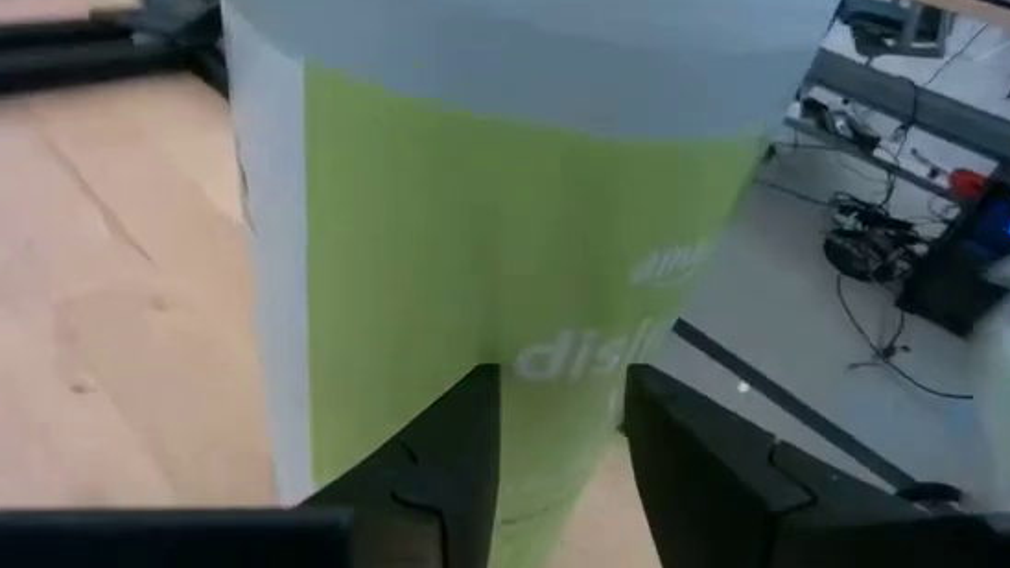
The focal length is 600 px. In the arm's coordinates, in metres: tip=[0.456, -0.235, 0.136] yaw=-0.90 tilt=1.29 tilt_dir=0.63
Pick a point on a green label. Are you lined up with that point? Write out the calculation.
Green label: at (557, 301)
Going straight down, the gripper lands at: (561, 385)
Gap right in the image ≈ -0.004 m
Gap up in the image ≈ 0.001 m
Image right, in the arm's axes = (cos(yaw), sin(yaw)) = (cos(-0.90), sin(-0.90)) = (0.622, -0.783)
Image up, in the arm's axes = (-sin(yaw), cos(yaw)) = (0.783, 0.622)
Move = gap right · image right + gap up · image up = -0.004 · (0.622, -0.783) + 0.001 · (0.783, 0.622) = (-0.002, 0.004) m
Target = tip + move = (0.456, -0.235) + (-0.002, 0.004) = (0.454, -0.231) m
Distance to move = √((-0.002)² + 0.004²) = 0.004 m
Lined up (within 0.02 m)? 0.004 < 0.02, so yes
